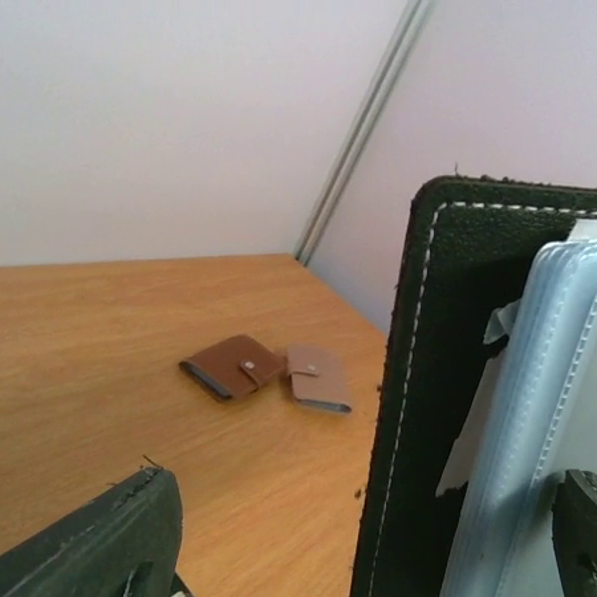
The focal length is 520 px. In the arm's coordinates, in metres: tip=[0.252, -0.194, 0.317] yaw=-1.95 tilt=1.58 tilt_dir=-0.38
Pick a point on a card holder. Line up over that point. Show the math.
Card holder: at (478, 231)
Where the gripper would land: (366, 498)
Gap right in the image ≈ -0.007 m (measured parallel to the ground, though from here the point appears right of the landing spot)
Gap up in the image ≈ 0.004 m
Image right, in the arm's axes = (cos(yaw), sin(yaw)) = (cos(-1.95), sin(-1.95)) = (-0.370, -0.929)
Image up, in the arm's axes = (-sin(yaw), cos(yaw)) = (0.929, -0.370)
Move = gap right × image right + gap up × image up = -0.007 × (-0.370, -0.929) + 0.004 × (0.929, -0.370) = (0.006, 0.005) m
New position = tip + move = (0.252, -0.194) + (0.006, 0.005) = (0.258, -0.189) m
Distance to move = √(0.006² + 0.005²) = 0.008 m
Lined up before moving (within 0.02 m)? 0.008 < 0.02, so yes
